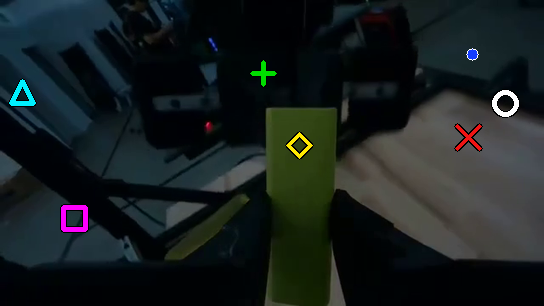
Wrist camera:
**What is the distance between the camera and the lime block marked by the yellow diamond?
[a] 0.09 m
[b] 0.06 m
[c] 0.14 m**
a

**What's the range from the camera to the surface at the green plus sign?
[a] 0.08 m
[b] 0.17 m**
b

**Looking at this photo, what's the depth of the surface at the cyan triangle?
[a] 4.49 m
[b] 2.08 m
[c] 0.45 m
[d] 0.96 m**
a

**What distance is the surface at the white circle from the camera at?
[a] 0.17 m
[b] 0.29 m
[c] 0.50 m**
c

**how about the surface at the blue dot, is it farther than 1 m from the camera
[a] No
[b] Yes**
b

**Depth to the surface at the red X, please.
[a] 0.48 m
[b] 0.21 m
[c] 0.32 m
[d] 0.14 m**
a

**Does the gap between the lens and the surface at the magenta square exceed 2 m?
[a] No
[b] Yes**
b

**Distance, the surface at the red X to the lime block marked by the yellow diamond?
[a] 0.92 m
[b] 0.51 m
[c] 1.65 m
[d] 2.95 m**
b

